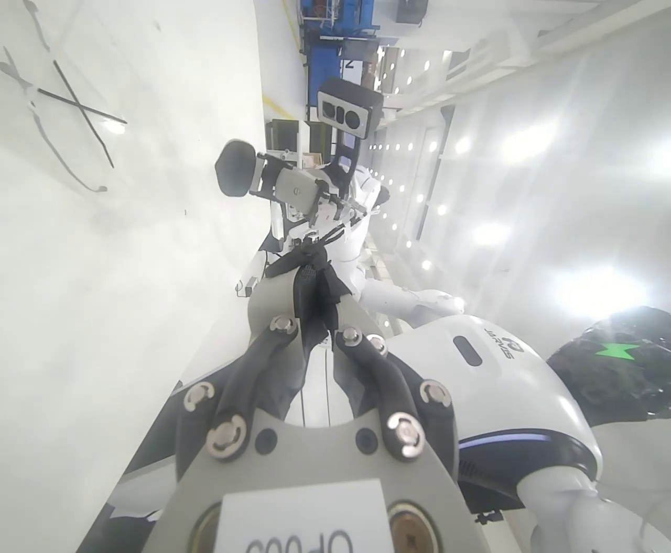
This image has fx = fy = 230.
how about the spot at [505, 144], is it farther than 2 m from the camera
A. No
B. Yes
B
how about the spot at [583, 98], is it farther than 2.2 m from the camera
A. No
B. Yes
B
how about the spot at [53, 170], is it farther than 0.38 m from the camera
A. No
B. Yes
A
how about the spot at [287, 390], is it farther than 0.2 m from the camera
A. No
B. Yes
A
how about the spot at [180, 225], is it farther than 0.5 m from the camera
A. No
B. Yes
A
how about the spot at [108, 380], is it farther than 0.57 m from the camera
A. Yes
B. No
B
